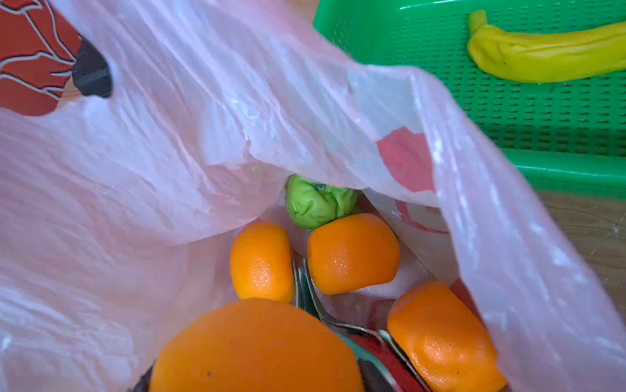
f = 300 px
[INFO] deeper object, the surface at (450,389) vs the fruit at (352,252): the fruit at (352,252)
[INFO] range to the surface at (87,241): 13cm
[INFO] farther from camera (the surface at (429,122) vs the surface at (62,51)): the surface at (62,51)
